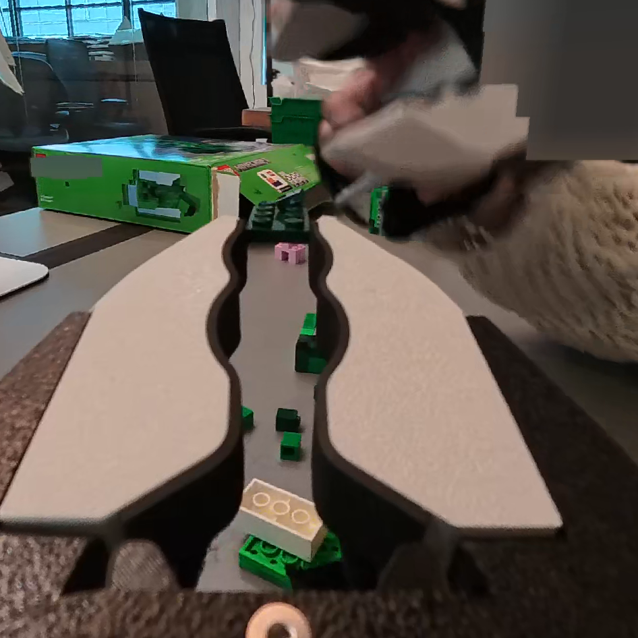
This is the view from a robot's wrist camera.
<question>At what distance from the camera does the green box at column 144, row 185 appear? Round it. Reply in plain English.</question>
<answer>Depth: 0.56 m.</answer>
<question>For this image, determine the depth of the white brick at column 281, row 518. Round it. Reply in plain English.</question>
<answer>Somewhere near 0.20 m.</answer>
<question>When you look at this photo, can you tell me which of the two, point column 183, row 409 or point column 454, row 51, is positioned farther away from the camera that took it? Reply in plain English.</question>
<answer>Point column 454, row 51 is deeper.</answer>
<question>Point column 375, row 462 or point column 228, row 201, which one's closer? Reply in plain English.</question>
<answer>Point column 375, row 462.</answer>
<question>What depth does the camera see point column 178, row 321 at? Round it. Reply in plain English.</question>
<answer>Approximately 0.09 m.</answer>
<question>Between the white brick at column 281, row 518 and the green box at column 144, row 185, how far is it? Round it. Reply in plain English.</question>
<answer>That's roughly 0.46 m.</answer>
